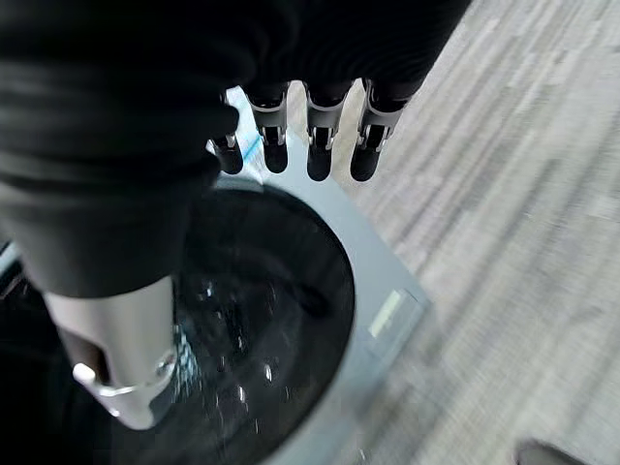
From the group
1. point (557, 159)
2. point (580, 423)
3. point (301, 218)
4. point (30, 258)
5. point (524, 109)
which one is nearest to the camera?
point (30, 258)

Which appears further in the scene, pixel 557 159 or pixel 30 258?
pixel 557 159

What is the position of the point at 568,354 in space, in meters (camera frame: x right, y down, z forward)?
(0.427, 0.170, 0.471)

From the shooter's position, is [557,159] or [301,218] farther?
[557,159]

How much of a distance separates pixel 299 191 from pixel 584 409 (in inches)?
20.36

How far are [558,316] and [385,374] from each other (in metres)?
0.31

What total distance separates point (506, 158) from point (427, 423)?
596 mm

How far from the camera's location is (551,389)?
46.3 cm

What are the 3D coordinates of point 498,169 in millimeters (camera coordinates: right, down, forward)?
(466, -175, 699)

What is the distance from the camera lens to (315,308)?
39.4cm

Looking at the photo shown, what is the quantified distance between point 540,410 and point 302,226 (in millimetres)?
472

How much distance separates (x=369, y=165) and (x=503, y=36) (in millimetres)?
1091

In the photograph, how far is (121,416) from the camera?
85 millimetres

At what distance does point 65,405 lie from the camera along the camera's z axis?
27.2 cm

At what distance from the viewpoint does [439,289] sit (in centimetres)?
64.1

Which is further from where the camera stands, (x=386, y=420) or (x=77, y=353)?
(x=386, y=420)

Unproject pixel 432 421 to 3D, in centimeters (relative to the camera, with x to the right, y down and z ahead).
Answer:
(24.1, 30.9, 53.3)

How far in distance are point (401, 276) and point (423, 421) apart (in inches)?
10.36

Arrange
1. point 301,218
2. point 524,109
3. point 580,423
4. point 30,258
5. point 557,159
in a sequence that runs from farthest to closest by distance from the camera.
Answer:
1. point 524,109
2. point 557,159
3. point 580,423
4. point 301,218
5. point 30,258

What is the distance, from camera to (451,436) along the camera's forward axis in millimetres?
507

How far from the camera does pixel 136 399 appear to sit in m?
0.08

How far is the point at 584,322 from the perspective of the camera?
18.81 inches

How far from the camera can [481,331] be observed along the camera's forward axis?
55.6 centimetres
